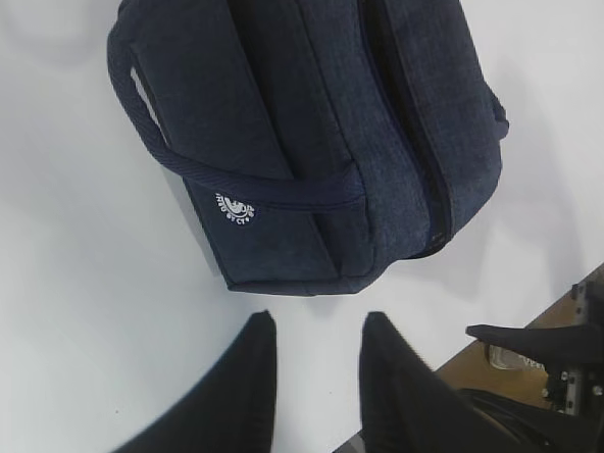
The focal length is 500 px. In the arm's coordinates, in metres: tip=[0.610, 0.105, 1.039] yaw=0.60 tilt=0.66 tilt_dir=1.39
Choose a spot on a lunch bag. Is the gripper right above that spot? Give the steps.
Lunch bag: at (320, 131)
Where the gripper would land: (132, 293)
Gap right in the image ≈ 0.053 m
Gap up in the image ≈ 0.084 m
Image right, in the arm's axes = (cos(yaw), sin(yaw)) = (cos(0.60), sin(0.60)) = (0.825, 0.565)
Image up, in the arm's axes = (-sin(yaw), cos(yaw)) = (-0.565, 0.825)
Move = gap right × image right + gap up × image up = 0.053 × (0.825, 0.565) + 0.084 × (-0.565, 0.825) = (-0.004, 0.099) m
Target = tip + move = (0.610, 0.105) + (-0.004, 0.099) = (0.606, 0.204) m
Distance to move = √((-0.004)² + 0.099²) = 0.099 m
Lined up (within 0.02 m)? 0.099 ≥ 0.02, so no
